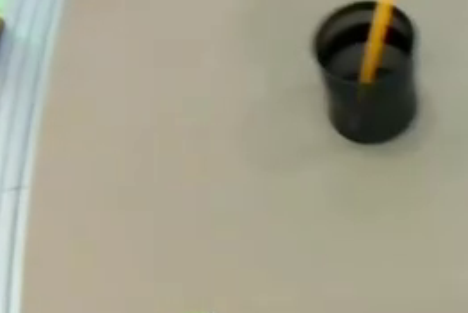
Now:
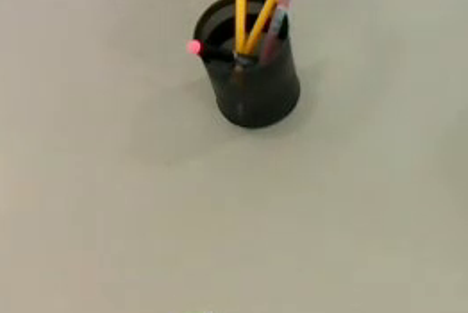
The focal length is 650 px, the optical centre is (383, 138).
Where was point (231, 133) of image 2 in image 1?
[342, 145]
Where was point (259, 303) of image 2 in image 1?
out of view
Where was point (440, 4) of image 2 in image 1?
out of view
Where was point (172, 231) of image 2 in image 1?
[266, 245]
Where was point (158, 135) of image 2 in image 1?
[262, 140]
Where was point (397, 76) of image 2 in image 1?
out of view
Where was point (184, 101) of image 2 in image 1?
[295, 107]
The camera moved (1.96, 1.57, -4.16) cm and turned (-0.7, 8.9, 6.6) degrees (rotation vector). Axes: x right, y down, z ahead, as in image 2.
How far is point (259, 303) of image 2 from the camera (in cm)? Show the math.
Match in image 1: out of view, so can't triangulate
Depth ≈ 52.1 cm
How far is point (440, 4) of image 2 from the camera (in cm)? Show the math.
Match in image 1: out of view, so can't triangulate
Depth ≈ 66.9 cm
